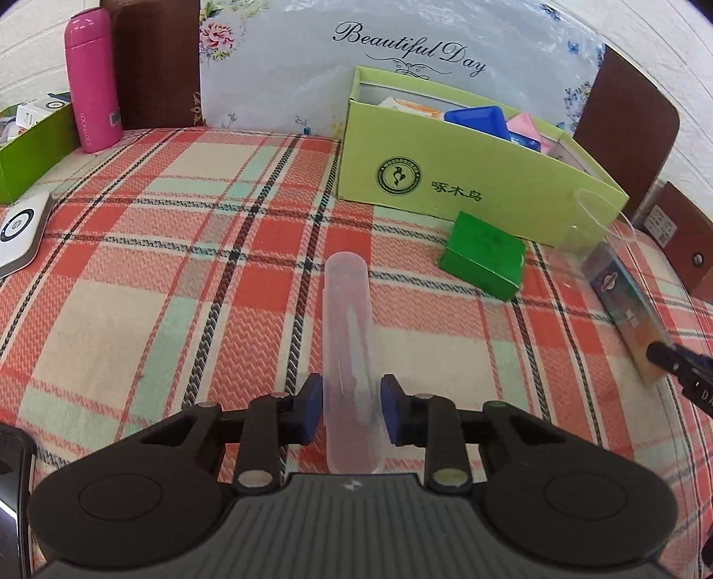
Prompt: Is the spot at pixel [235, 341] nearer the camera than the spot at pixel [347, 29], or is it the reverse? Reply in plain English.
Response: Between the spot at pixel [347, 29] and the spot at pixel [235, 341], the nearer to the camera turns out to be the spot at pixel [235, 341].

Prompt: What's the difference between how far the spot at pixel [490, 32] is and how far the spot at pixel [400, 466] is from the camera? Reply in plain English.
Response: The depth of the spot at pixel [490, 32] exceeds that of the spot at pixel [400, 466] by 4.5 inches.

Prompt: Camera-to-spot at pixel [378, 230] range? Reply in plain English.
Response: Seen from the camera, the spot at pixel [378, 230] lies at a depth of 9.9 inches.

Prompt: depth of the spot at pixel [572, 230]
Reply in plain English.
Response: The range from the camera to the spot at pixel [572, 230] is 8.8 inches.

